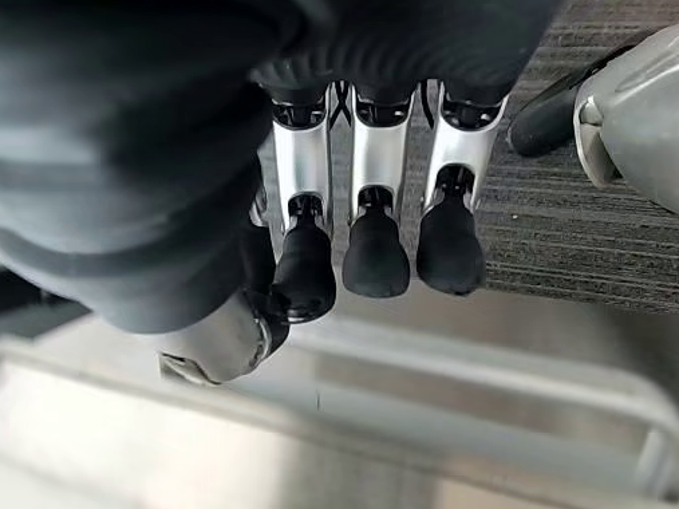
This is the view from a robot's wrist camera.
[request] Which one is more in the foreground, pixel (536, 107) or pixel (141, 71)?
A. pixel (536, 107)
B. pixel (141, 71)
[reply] B
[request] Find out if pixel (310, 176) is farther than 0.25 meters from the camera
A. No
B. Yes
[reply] A
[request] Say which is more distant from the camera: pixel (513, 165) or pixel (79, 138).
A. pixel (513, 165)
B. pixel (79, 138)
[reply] A
